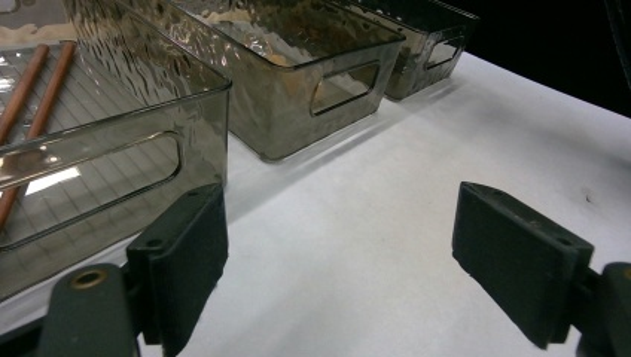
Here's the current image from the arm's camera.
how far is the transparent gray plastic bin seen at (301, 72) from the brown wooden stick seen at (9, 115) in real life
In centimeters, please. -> 19.9 cm
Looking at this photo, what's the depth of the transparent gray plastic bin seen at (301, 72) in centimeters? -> 20.1 cm
